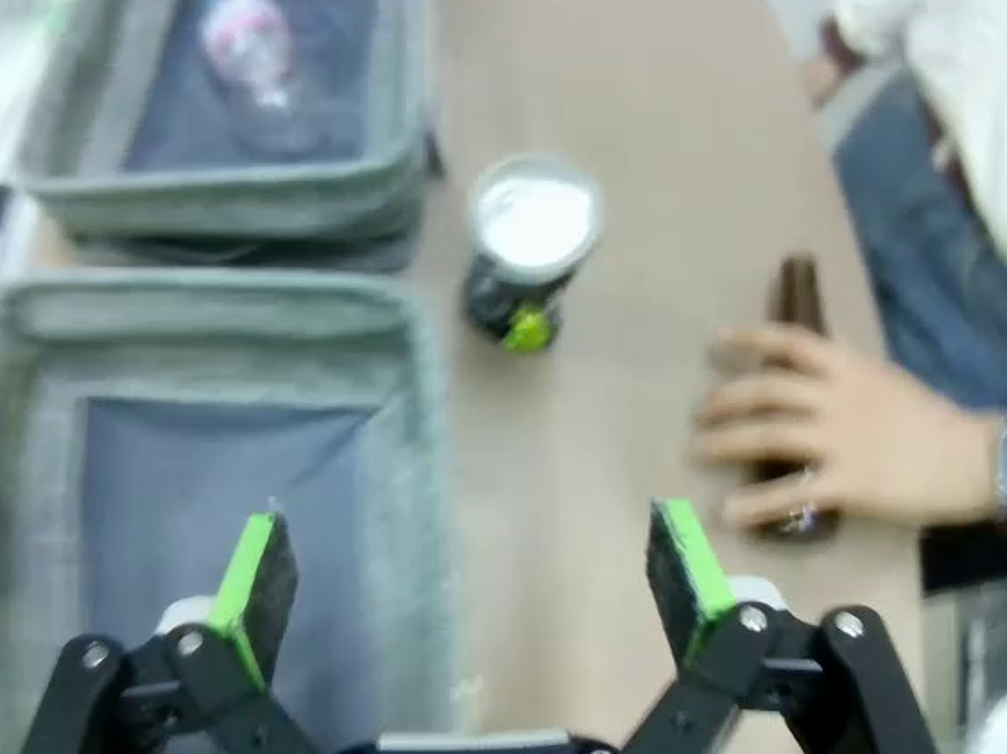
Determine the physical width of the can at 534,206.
Approximately 0.047 metres.
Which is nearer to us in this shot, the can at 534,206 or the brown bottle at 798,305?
The can is closer to the camera.
